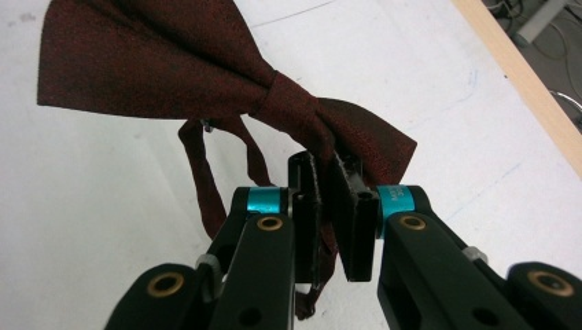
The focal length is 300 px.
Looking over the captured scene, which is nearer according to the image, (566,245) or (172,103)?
(172,103)

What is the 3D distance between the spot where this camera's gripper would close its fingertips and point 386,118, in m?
0.146

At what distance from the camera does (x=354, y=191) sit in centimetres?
7.9

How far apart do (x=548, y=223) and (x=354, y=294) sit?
0.177 meters

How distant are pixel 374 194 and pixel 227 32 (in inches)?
2.21

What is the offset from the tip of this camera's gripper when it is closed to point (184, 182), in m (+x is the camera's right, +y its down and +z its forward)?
(-0.076, 0.002, 0.076)

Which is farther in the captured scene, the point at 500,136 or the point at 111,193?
the point at 500,136

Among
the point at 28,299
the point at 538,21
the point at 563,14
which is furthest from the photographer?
the point at 563,14

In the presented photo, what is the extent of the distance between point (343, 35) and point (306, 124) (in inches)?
7.69

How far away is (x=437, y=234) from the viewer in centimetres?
6.7

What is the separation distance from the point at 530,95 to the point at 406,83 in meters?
0.160

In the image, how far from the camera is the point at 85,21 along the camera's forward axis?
6.4 cm

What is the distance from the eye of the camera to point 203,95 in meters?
0.074

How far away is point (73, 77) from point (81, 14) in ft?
0.046

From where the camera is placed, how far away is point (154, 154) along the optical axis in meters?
0.189

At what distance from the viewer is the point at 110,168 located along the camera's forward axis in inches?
7.14

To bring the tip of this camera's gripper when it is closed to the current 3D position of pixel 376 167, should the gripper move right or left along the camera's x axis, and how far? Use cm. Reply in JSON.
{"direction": "right", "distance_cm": 1.8}

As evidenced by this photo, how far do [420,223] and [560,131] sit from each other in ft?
1.105

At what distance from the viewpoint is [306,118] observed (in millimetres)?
85

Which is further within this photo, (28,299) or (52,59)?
(28,299)

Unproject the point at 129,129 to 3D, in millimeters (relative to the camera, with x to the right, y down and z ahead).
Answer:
(-103, -23, 190)

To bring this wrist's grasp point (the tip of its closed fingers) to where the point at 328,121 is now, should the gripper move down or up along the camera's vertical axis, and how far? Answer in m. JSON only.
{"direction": "up", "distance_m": 0.021}

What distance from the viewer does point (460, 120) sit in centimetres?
25.0

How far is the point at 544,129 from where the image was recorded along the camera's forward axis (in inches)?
10.51

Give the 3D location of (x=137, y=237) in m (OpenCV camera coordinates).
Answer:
(-0.089, 0.042, 0.174)

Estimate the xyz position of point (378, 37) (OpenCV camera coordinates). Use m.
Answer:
(0.076, -0.111, 0.258)

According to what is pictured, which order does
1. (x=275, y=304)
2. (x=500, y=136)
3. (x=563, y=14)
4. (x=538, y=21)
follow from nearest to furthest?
(x=275, y=304) < (x=500, y=136) < (x=538, y=21) < (x=563, y=14)
